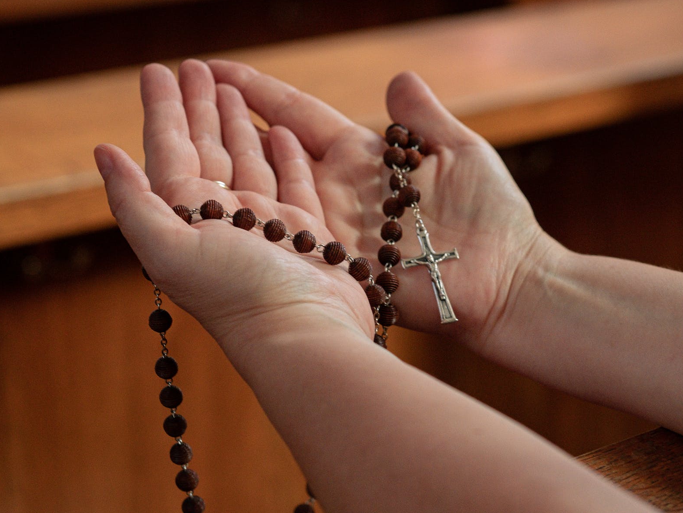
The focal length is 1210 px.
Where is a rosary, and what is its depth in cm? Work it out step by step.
Pixel: (332, 255)
Endpoints: (172, 461), (421, 140)
Size in pixels = sqrt((421 - 172)**2 + (461 - 140)**2) = 406 px
Physical size ~ 16.0 cm
Distance = focal length * physical size / size in pixels = 1210 * 16.0 / 406 = 47.7 cm
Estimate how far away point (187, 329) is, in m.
0.675
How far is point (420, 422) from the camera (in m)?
0.363
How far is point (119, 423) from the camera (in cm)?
66.3
